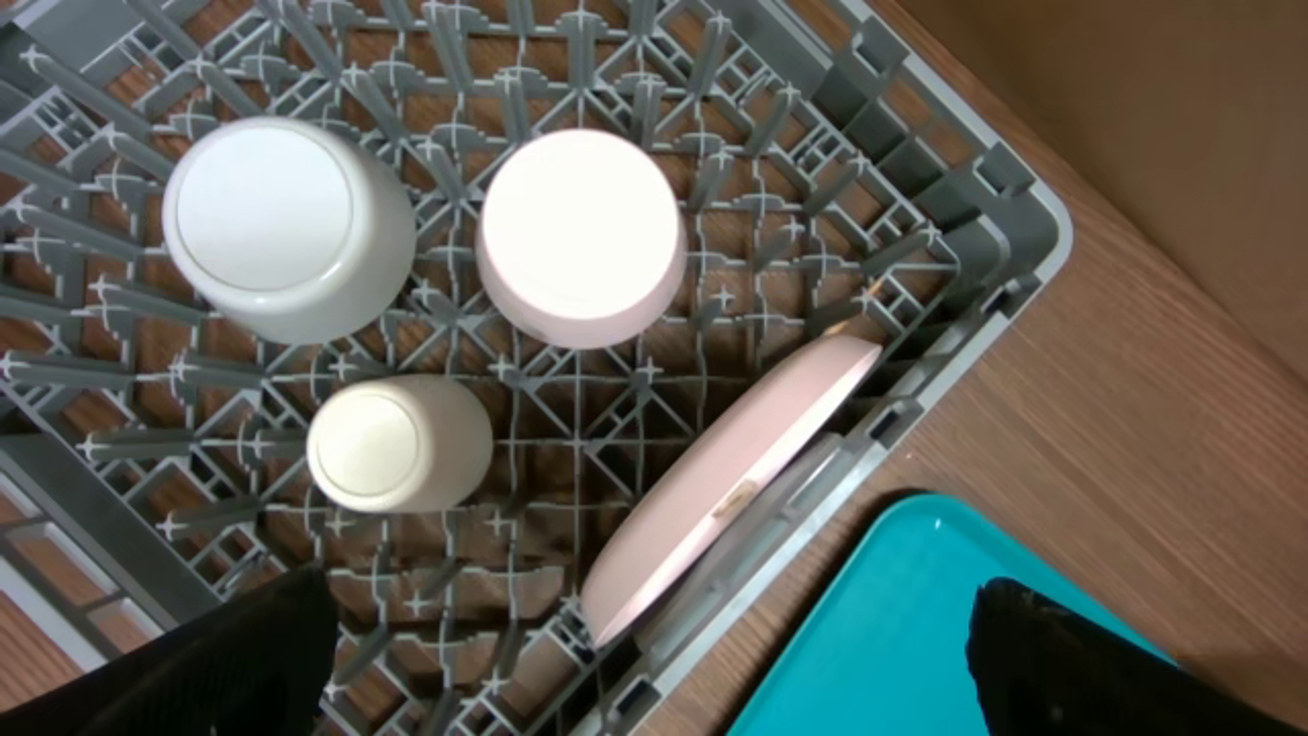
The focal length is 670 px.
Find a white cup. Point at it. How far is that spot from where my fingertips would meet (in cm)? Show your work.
Where the fingertips would meet: pixel (649, 605), depth ≈ 9.5 cm
White cup: pixel (289, 211), depth ≈ 31.4 cm
Ahead = object depth - fingertip depth = 31.4 - 9.5 = 21.9 cm
Right of the fingertips ≈ -17.4 cm
Down from the fingertips ≈ -10.9 cm
Total distance = √(ahead² + right² + down²) = √(21.9² + (-17.4)² + (-10.9)²) = 30.0 cm
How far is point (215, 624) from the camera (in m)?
0.073
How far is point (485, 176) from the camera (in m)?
0.406
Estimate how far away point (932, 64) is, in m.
0.467
